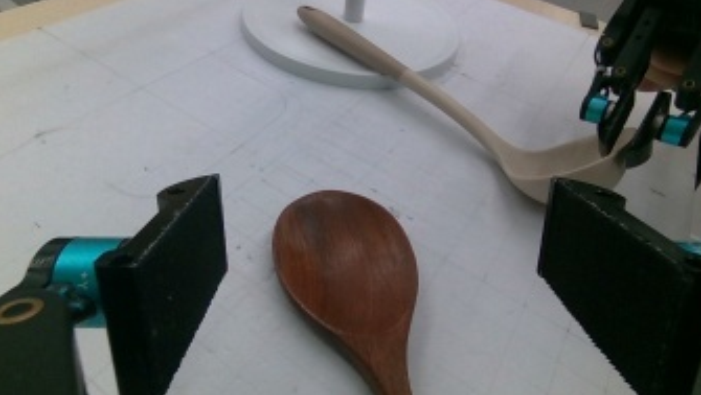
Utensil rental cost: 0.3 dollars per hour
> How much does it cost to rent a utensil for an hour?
Renting a utensil costs 0.3 dollars per hour.
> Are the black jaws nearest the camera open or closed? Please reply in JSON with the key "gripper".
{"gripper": "open"}
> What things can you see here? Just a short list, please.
Wooden spoon, beige ladle, round white base, robot grippers
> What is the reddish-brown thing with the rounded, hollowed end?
It is a wooden spoon.
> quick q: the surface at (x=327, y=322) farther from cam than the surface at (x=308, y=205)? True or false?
False.
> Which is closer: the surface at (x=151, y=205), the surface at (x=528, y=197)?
The surface at (x=151, y=205).
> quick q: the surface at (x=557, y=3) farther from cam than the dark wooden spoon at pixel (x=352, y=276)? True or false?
True.
